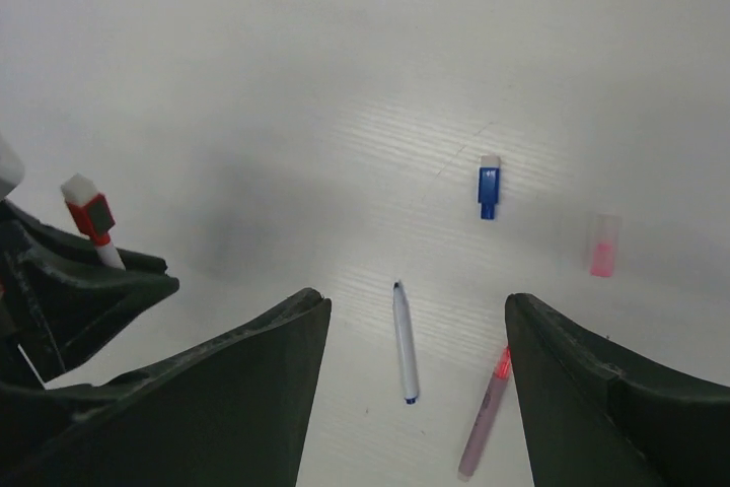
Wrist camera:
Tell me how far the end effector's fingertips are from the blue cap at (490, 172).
~0.15 meters.
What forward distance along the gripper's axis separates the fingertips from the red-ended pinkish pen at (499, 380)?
~0.03 meters.
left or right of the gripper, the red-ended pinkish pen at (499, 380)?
Right.
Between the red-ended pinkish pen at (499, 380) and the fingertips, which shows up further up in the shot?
The fingertips.
